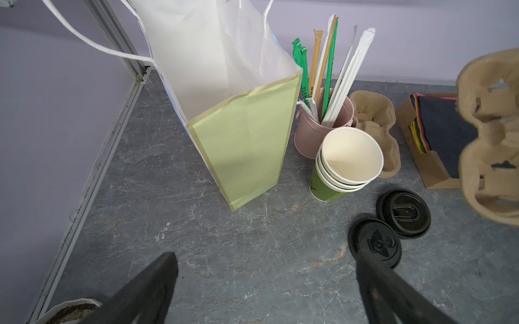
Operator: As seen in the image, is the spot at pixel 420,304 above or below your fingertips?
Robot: In the image, the spot at pixel 420,304 is below the fingertips.
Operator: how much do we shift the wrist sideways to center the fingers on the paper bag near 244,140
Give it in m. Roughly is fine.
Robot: Just about 0.02 m left.
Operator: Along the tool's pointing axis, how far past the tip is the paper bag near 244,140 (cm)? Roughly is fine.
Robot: Approximately 12 cm.
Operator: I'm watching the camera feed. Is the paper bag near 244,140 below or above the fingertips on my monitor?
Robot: The paper bag near 244,140 appears above the fingertips in the photo.
